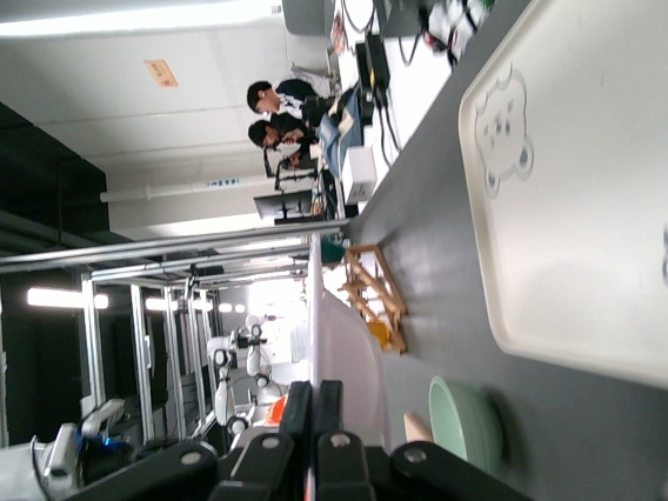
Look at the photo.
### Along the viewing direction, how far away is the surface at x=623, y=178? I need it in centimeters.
27.4 centimeters.

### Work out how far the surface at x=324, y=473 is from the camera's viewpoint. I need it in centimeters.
It's 10.6 centimeters away.

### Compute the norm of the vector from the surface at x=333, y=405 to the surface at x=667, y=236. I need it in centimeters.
Straight line: 21.8 centimeters.

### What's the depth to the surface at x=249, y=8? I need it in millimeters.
3187 millimeters, roughly.

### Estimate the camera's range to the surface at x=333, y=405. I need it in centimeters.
Its depth is about 14.2 centimeters.

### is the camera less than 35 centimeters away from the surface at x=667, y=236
yes

